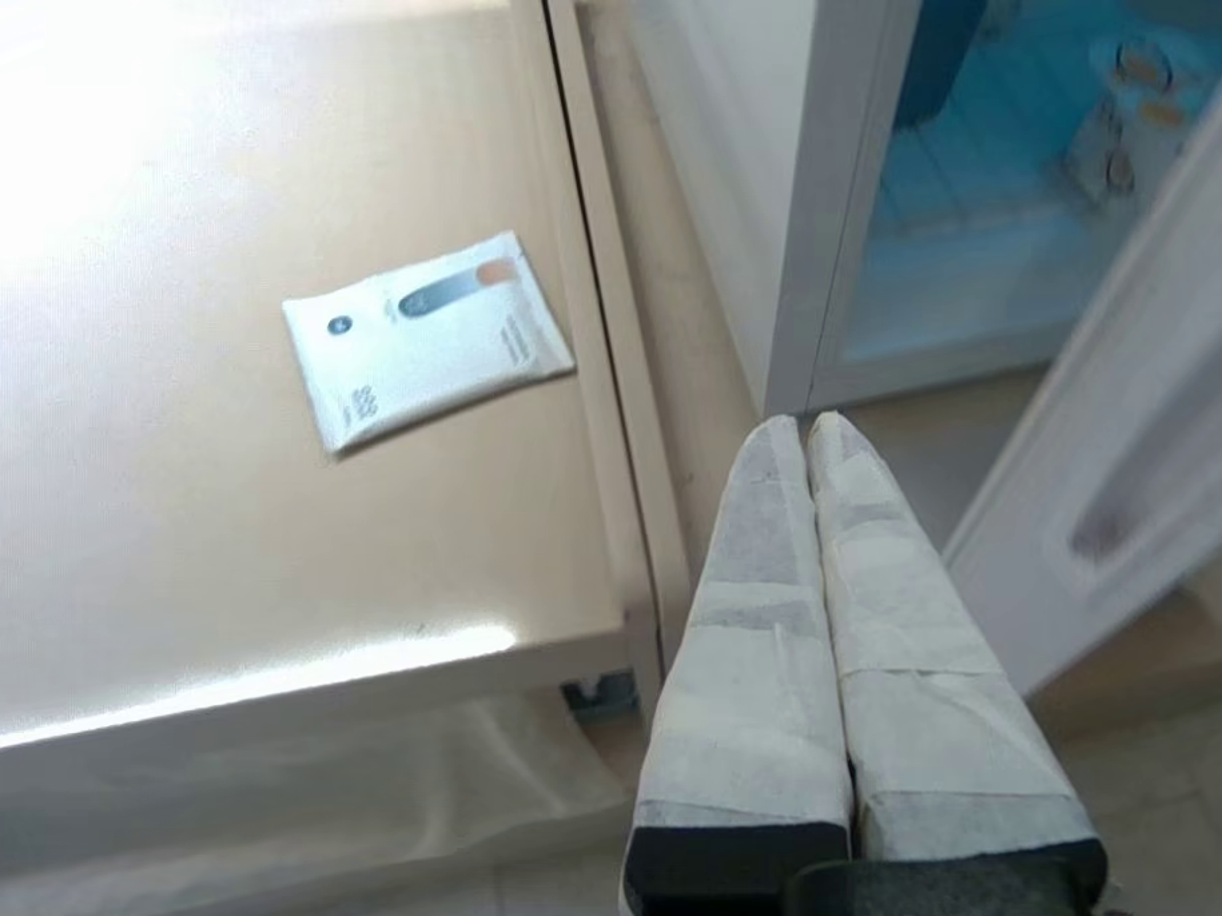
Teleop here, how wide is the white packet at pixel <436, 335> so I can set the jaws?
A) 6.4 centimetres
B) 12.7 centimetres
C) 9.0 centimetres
B)
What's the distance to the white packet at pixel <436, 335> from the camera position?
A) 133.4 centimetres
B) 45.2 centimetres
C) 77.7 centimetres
B)
